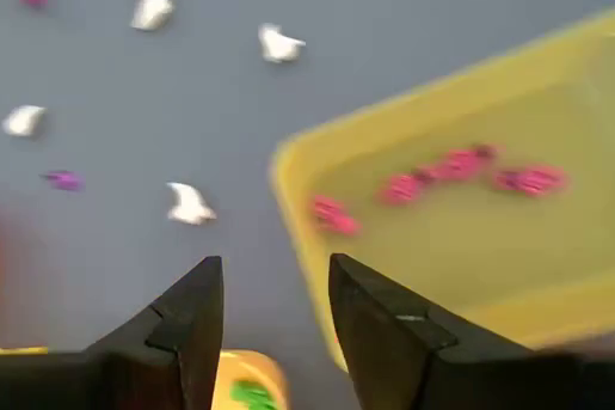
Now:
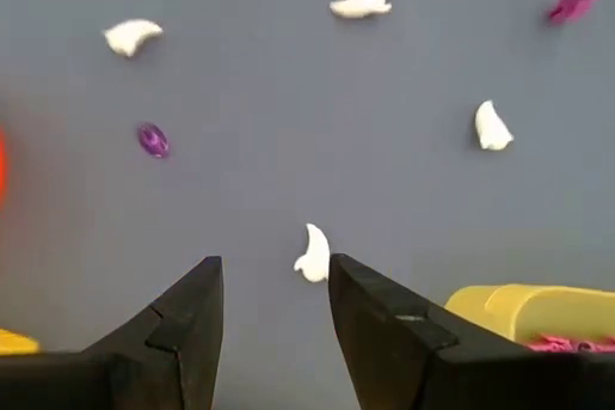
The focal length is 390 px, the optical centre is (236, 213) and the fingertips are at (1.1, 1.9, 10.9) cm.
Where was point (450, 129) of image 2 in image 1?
[250, 61]
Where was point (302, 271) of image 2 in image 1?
[178, 217]
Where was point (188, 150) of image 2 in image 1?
[90, 175]
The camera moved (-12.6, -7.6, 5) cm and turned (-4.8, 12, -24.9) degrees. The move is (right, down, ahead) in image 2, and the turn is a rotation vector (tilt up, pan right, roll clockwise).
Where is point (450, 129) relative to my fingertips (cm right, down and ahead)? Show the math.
Same point in image 1: (250, 61)
Lens distortion: small
Corrected for the turn = (250, 61) rotated by (4.8, -12, 24.9) degrees = (242, 27)
Parallax in x = 242 - 450 = -208 px
Pixels from centre = 242 - 236 = 6 px
Depth = (focal length · move right - pixels from centre · move ahead) / parallax = (390 · (-12.6) - 6 · 5) / (-208) = (-4914 - 30) / (-208) = -4944 / (-208) = 23.8 cm
Right of the camera = (x - centre x) · depth / focal length = (450 - 236) · 23.8 / 390 = 13.1 cm
Down from the camera = (y - centre y) · depth / focal length = (129 - 213) · 23.8 / 390 = -5.1 cm
From the fingertips = (right, down, depth) - fingertips = (13.1, -5.1, 23.8) - (1.1, 1.9, 10.9) = (12.0, -7.0, 12.9) cm
Between the fingers? no
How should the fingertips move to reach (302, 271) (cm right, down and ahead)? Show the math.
Same point in image 1: (178, 217)
Lens distortion: small
Corrected for the turn = (178, 217) rotated by (4.8, -12, 24.9) degrees = (104, 140)
Parallax in x = 104 - 302 = -198 px
Pixels from centre = 104 - 236 = -132 px
Depth = (focal length · move right - pixels from centre · move ahead) / parallax = (390 · (-12.6) - (-132) · 5) / (-198) = (-4914 - (-660)) / (-198) = -4254 / (-198) = 21.5 cm
Right of the camera = (x - centre x) · depth / focal length = (302 - 236) · 21.5 / 390 = 3.6 cm
Down from the camera = (y - centre y) · depth / focal length = (271 - 213) · 21.5 / 390 = 3.2 cm
From the fingertips = (right, down, depth) - fingertips = (3.6, 3.2, 21.5) - (1.1, 1.9, 10.9) = (2.5, 1.3, 10.6) cm
Between the fingers? no
